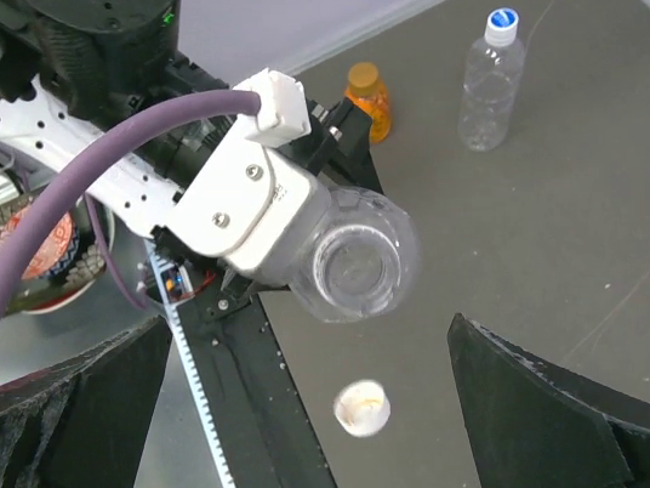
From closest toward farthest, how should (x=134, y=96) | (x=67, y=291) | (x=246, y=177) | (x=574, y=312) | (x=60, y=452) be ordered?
(x=60, y=452) → (x=246, y=177) → (x=134, y=96) → (x=574, y=312) → (x=67, y=291)

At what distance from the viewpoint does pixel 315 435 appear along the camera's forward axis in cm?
57.6

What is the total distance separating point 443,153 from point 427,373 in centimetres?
31.1

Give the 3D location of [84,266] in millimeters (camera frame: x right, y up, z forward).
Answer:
(-345, -32, 674)

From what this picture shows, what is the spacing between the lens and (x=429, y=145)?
27.44 inches

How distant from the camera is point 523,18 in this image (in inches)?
29.53

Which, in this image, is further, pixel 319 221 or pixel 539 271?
pixel 539 271

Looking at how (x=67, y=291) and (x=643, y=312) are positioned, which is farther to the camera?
(x=67, y=291)

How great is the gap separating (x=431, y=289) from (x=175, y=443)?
38.5cm

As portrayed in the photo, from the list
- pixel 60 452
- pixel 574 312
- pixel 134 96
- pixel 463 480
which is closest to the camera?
pixel 60 452

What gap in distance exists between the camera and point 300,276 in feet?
0.575

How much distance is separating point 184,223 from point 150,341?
5.2 cm

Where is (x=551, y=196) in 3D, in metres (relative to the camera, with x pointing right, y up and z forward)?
(0.302, 0.064, 0.637)

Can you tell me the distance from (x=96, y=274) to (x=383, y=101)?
467mm

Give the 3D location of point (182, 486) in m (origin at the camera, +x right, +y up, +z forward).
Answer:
(-0.178, -0.302, 0.577)

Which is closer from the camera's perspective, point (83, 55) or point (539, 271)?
point (83, 55)

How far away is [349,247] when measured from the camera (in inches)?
6.66

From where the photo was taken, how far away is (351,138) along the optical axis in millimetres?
221

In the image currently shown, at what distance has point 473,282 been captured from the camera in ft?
2.008

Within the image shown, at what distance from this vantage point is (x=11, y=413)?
7.2 centimetres

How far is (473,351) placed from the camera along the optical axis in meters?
0.127

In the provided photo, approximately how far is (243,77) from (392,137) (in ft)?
1.040

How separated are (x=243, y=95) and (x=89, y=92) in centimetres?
10.7
